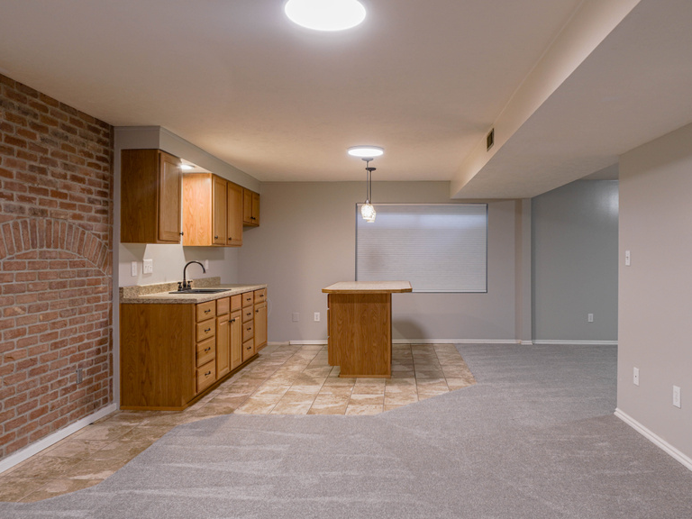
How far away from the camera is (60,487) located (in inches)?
101

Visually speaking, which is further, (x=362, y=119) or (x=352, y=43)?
(x=362, y=119)

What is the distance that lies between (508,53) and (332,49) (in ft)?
2.89

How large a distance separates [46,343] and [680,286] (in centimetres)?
400

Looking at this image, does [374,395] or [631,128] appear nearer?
[631,128]

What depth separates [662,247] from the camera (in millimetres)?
2693

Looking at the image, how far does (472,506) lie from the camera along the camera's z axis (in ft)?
7.08

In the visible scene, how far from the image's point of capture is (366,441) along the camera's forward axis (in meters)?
2.99

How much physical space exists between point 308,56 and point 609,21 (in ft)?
4.62

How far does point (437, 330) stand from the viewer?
624 centimetres

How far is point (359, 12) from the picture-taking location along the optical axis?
6.14 ft

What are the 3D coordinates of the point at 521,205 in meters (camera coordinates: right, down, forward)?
(2.44, -0.74, 6.03)

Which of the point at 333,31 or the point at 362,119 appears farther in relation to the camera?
the point at 362,119

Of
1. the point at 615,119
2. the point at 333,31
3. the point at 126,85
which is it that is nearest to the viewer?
the point at 333,31

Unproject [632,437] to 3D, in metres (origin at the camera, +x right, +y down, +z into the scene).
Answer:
(1.94, 1.20, 2.86)

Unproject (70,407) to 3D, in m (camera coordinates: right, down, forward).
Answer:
(-1.91, 1.04, 3.35)

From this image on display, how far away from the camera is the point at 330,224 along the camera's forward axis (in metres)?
6.36

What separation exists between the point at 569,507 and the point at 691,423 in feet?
3.26

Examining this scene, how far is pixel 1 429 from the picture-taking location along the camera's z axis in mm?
2787

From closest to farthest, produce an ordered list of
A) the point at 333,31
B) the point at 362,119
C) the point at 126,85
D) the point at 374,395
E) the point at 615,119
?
the point at 333,31 < the point at 615,119 < the point at 126,85 < the point at 362,119 < the point at 374,395

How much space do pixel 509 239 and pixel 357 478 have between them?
448cm

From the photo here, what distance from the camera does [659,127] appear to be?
2518 mm

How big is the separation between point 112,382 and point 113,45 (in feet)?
8.68
